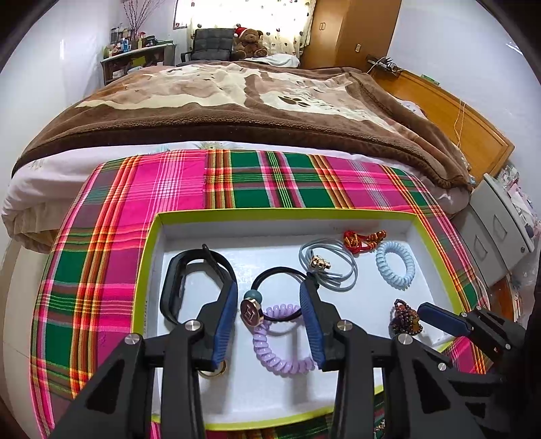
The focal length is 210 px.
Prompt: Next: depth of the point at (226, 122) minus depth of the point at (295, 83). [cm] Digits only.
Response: -57.2

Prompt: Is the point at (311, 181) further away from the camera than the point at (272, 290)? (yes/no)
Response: Yes

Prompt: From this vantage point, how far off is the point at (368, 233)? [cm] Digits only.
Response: 20.6

